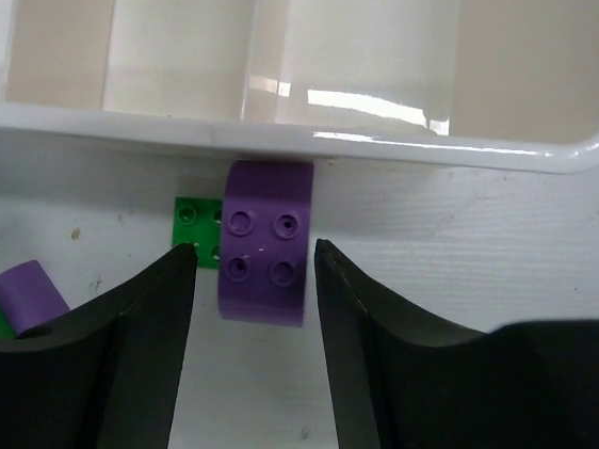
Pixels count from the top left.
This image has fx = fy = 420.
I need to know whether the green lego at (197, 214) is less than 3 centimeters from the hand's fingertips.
Nope.
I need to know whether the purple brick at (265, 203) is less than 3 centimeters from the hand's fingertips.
Yep.
